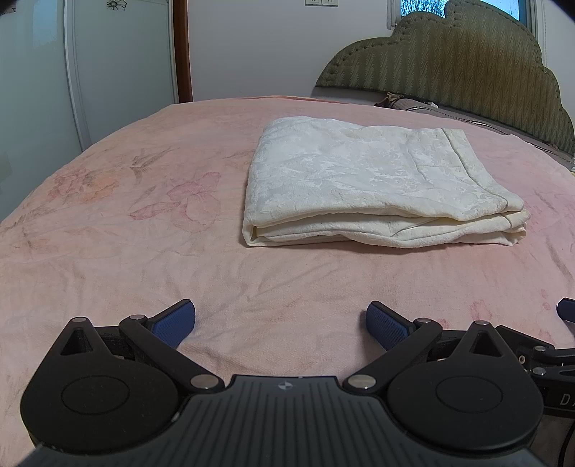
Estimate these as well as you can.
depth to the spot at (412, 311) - 15.4 cm
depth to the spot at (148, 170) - 30.3 cm
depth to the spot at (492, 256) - 18.5 cm
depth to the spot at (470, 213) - 19.1 cm
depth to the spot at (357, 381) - 6.1 cm
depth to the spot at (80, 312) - 13.4 cm
